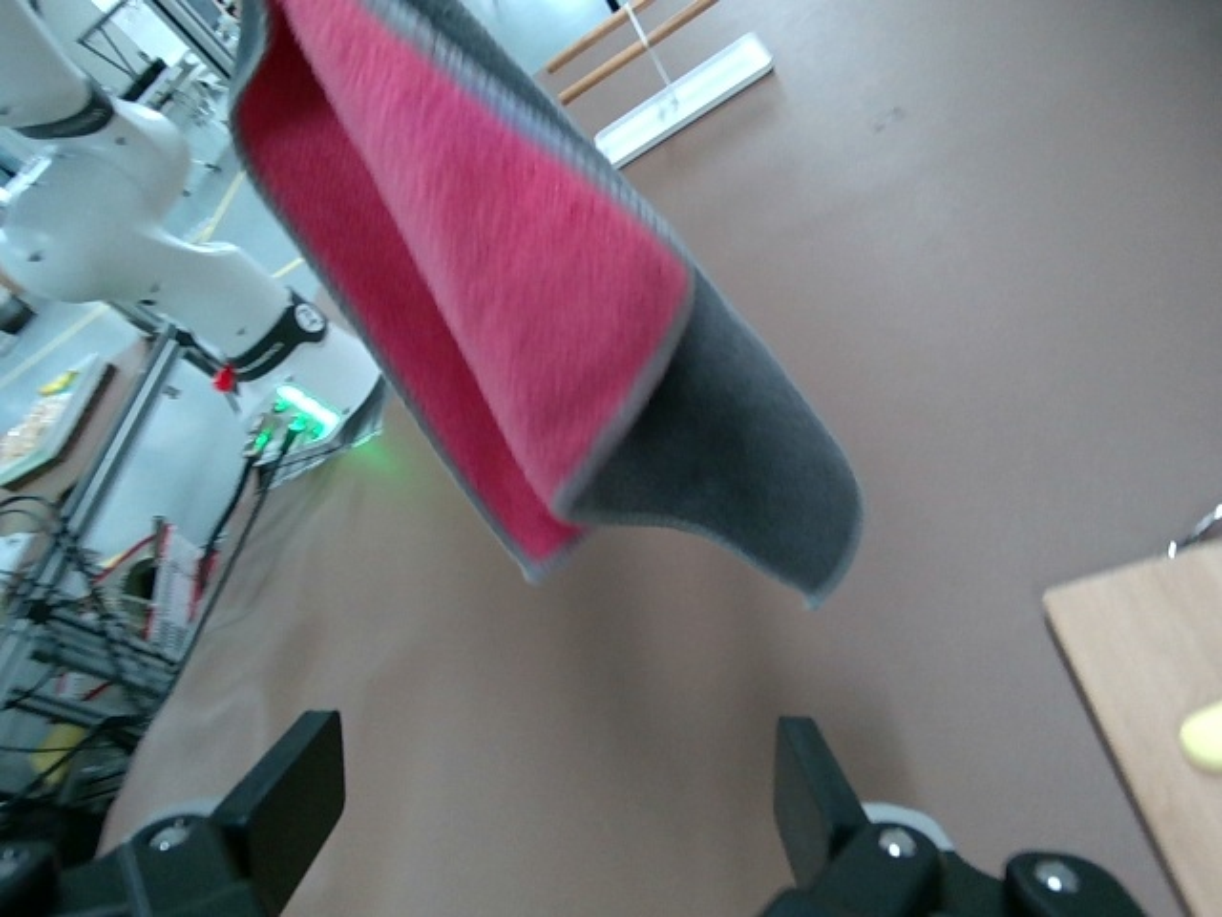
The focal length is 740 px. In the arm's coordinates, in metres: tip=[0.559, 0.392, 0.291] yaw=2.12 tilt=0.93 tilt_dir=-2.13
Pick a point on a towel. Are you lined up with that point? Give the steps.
Towel: pixel (587, 383)
Going straight down, the gripper lands at: (898, 901)
Offset right in the picture ≈ 0.036 m, ignoring height (the point only appears left of the landing spot because of the viewpoint)
Offset up in the picture ≈ 0.049 m
Picture right, in the arm's axes = (cos(yaw), sin(yaw)) = (cos(2.12), sin(2.12)) = (-0.522, 0.853)
Picture up, in the arm's axes = (-sin(yaw), cos(yaw)) = (-0.853, -0.522)
Move = offset right × picture right + offset up × picture up = 0.036 × (-0.522, 0.853) + 0.049 × (-0.853, -0.522) = (-0.061, 0.005) m
Target = tip + move = (0.559, 0.392) + (-0.061, 0.005) = (0.498, 0.397) m
Length of the move = √((-0.061)² + 0.005²) = 0.061 m
Lined up (within 0.02 m)? 0.061 ≥ 0.02, so no
